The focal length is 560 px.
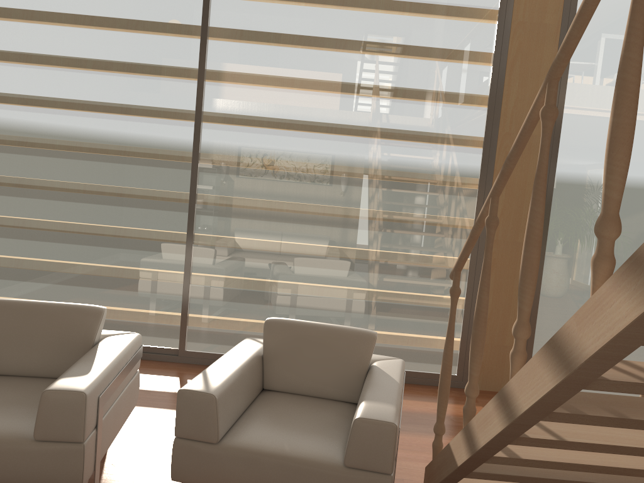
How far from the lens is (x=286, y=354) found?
110 inches

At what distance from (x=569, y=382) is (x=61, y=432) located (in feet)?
5.91

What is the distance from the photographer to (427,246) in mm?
4202

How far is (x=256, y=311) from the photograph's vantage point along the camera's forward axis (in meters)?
4.25

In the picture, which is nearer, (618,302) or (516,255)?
(618,302)

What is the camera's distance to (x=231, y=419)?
92.5 inches

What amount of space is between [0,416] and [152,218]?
216 centimetres

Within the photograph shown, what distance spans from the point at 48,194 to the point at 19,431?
2.49 m

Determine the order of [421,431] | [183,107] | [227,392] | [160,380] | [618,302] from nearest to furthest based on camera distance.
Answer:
[618,302]
[227,392]
[421,431]
[160,380]
[183,107]

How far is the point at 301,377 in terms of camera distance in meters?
2.76

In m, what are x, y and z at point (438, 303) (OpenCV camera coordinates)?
(0.88, 0.47, 4.24)

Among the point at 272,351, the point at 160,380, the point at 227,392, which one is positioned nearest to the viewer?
the point at 227,392

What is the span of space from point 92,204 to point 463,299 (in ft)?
9.51

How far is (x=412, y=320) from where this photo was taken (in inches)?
167

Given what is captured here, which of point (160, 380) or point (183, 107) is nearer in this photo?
point (160, 380)

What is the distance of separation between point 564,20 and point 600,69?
45 cm

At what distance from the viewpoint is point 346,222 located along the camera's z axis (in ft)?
13.7

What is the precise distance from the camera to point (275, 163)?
4.15 metres

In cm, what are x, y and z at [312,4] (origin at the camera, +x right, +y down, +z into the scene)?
(-7, -172, 405)

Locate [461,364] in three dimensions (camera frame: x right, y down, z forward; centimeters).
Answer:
(107, 94, 428)

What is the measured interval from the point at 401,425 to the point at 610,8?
10.9 feet

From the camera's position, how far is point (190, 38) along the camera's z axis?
4.10m

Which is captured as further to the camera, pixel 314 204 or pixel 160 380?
pixel 314 204
